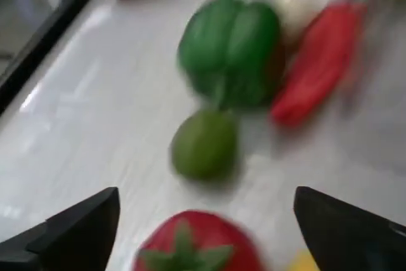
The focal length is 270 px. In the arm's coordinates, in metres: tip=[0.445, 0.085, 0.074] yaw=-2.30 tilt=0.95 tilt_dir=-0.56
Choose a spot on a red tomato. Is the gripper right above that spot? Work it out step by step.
Red tomato: at (192, 262)
Where the gripper would land: (216, 221)
Error right in the image ≈ -0.011 m
Error up in the image ≈ -0.019 m
Image right, in the arm's axes = (cos(yaw), sin(yaw)) = (cos(-2.30), sin(-2.30)) = (-0.666, -0.746)
Image up, in the arm's axes = (-sin(yaw), cos(yaw)) = (0.746, -0.666)
Move = error right × image right + error up × image up = -0.011 × (-0.666, -0.746) + (-0.019) × (0.746, -0.666) = (-0.007, 0.021) m
Target = tip + move = (0.445, 0.085) + (-0.007, 0.021) = (0.438, 0.106) m
Length of the move = √((-0.007)² + 0.021²) = 0.022 m
Lined up (within 0.02 m)? 0.022 ≥ 0.02, so no
